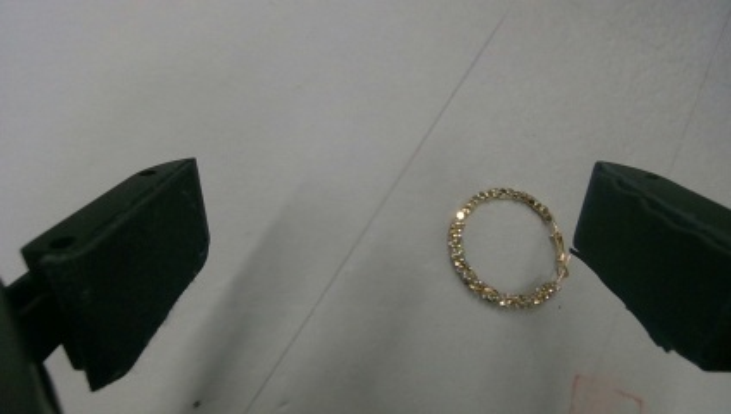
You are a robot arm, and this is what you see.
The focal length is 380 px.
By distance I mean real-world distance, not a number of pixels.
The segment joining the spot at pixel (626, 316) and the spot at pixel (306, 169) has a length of 13 cm.
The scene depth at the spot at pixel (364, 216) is 13 cm.
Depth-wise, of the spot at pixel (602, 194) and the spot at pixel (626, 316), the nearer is the spot at pixel (602, 194).
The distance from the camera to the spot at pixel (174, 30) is 15 cm.
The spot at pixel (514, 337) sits 13 cm from the camera.
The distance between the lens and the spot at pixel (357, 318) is 12 cm.
